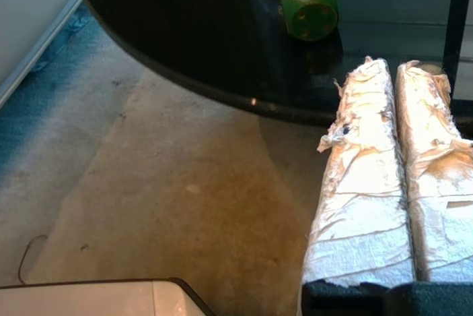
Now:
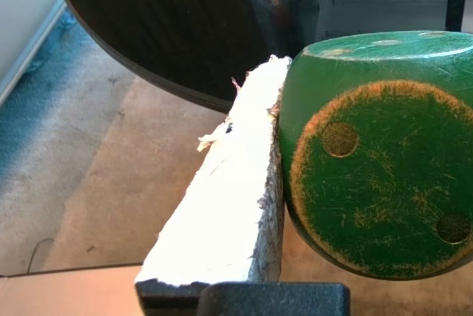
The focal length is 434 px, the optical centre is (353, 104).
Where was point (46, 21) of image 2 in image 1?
[55, 22]
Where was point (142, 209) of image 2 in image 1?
[138, 210]
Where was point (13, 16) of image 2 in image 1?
[24, 14]
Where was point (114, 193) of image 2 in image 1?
[111, 193]
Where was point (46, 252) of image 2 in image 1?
[39, 249]
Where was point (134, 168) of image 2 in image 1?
[133, 169]
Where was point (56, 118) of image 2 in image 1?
[57, 117]
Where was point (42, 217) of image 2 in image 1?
[37, 214]
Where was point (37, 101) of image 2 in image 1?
[40, 100]
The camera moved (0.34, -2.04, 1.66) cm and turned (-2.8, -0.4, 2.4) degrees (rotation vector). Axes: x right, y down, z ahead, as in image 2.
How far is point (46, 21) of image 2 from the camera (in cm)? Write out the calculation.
In image 1: (55, 22)
Lens distortion: small
With the camera's turn undone = (55, 22) rotated by (2.8, 0.4, -2.4) degrees = (53, 13)
Parallax in y = 13 - 21 = -8 px, too small to triangulate
Estimated depth ≈ 90.3 cm
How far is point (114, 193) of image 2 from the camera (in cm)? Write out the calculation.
In image 1: (111, 193)
Lens distortion: small
With the camera's turn undone = (111, 193) rotated by (2.8, 0.4, -2.4) degrees = (121, 181)
Parallax in y = 181 - 193 = -12 px
Pixels from centre = 181 - 104 = 77 px
Depth = (focal length · move down - pixels from centre · move ahead) / parallax = (434 · (-2.04) - 77 · 1.66) / (-12) = (-885.36 - 127.82) / (-12) = -1013.18 / (-12) = 84.4 cm
